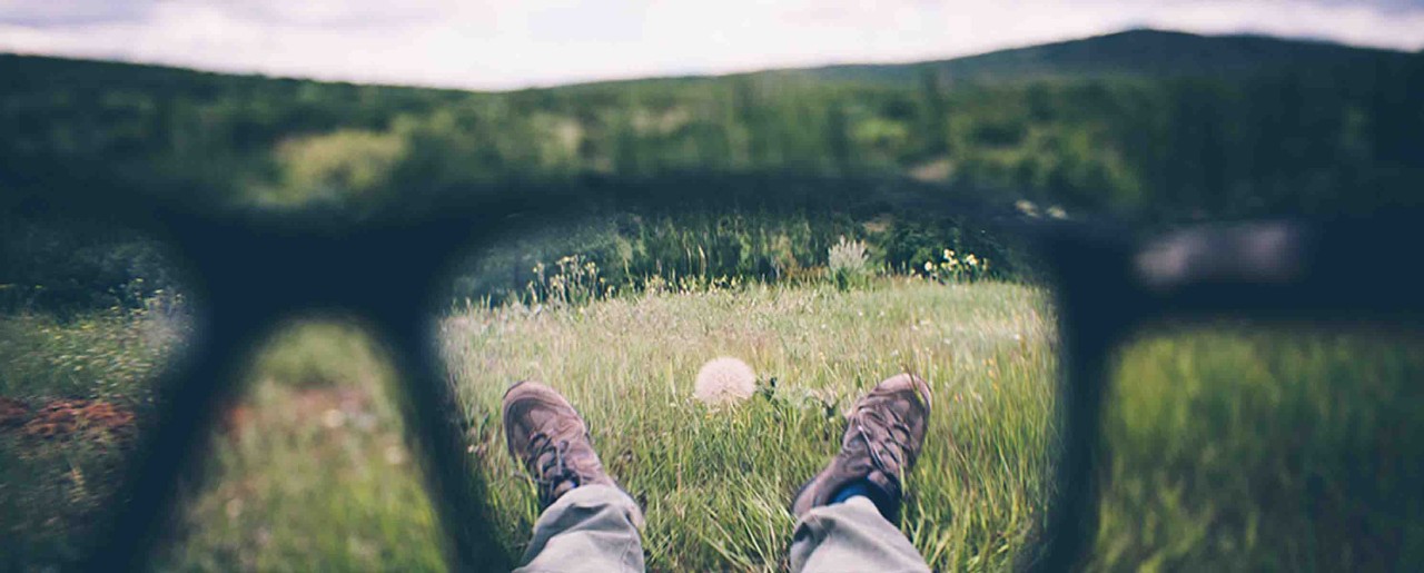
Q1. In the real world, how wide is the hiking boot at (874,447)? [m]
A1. about 0.10 meters

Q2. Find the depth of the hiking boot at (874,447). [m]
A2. about 1.25 meters

